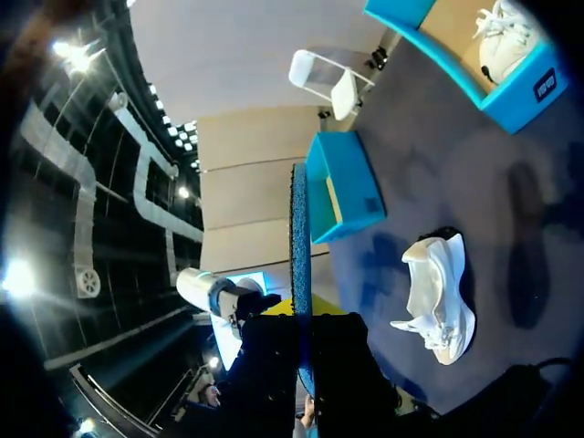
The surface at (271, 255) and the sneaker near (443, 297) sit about 195.4cm from each other.
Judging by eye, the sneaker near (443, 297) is 23.3cm from the camera.
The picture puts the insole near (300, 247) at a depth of 8.8cm.
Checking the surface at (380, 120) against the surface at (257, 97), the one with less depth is the surface at (380, 120).
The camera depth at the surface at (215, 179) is 233.1cm.
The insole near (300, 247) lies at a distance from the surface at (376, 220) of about 49.5cm.
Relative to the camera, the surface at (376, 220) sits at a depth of 53.6cm.
